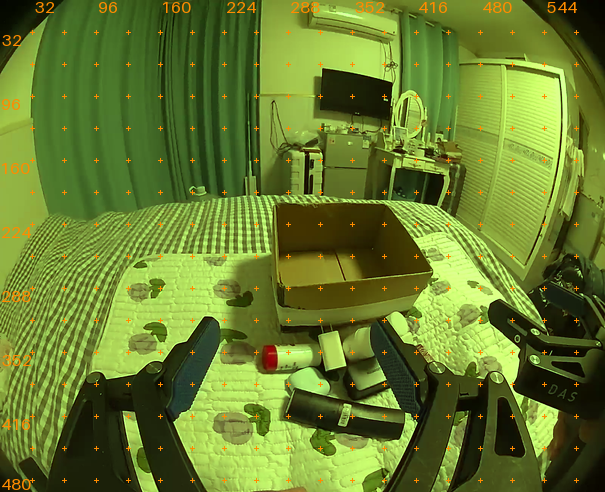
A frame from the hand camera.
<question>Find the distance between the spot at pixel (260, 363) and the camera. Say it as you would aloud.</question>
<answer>two hundred ninety-four millimetres</answer>
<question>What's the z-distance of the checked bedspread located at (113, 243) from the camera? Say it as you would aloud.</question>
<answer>four hundred thirty-two millimetres</answer>
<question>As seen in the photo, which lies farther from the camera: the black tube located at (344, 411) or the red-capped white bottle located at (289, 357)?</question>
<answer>the red-capped white bottle</answer>
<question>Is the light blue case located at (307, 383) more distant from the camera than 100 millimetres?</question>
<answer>yes</answer>
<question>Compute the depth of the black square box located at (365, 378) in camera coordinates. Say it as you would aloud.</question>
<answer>two hundred fifty-six millimetres</answer>
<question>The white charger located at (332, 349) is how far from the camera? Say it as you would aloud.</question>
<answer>two hundred eighty-five millimetres</answer>
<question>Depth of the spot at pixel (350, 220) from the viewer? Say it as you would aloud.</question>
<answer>four hundred thirty-two millimetres</answer>
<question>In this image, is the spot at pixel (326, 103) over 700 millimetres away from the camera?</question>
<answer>yes</answer>
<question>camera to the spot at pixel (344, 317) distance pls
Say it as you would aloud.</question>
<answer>three hundred twelve millimetres</answer>
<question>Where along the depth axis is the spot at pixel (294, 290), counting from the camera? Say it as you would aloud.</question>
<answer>two hundred sixty-five millimetres</answer>
